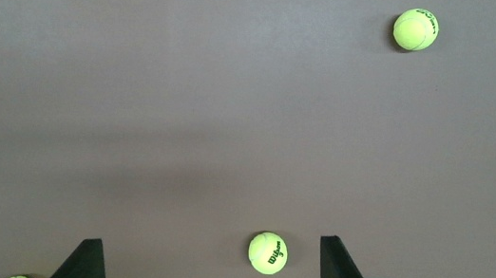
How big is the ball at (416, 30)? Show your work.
Physical span ≈ 6.6 cm
Endpoints: (416, 9), (416, 50)
Apparent span = 50 - 9 = 41 px
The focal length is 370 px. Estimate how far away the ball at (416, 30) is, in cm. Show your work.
Distance = focal length · physical span / apparent span = 370 · 6.6 / 41 = 59.6 cm
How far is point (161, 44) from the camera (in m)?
0.633
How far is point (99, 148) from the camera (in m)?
0.656
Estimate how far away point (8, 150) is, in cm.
65.8
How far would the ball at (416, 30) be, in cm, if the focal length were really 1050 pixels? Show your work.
Distance = focal length · physical span / apparent span = 1050 · 6.6 / 41 = 169.0 cm
